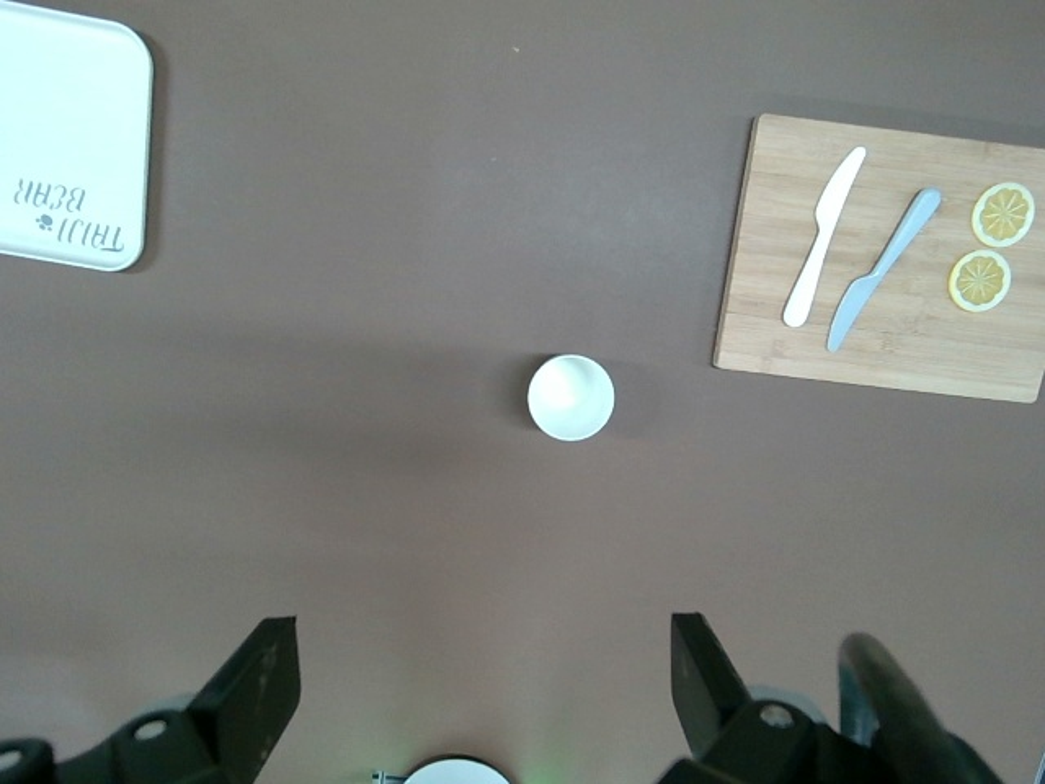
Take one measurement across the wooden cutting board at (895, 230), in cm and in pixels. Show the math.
True span ≈ 24.0 cm
Endpoints: (876, 385), (908, 133)
Apparent span = √((908 − 876)² + (385 − 133)²) = 254 px
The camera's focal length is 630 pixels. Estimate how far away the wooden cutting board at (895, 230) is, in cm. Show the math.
Distance from the camera = focal length × true span / apparent span = 630 × 24.0 / 254 = 59.5 cm
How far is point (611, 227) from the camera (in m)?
0.61
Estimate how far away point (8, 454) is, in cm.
64.6
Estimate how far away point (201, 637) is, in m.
0.69
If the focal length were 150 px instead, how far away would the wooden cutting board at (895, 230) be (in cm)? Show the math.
Distance from the camera = focal length × true span / apparent span = 150 × 24.0 / 254 = 14.2 cm
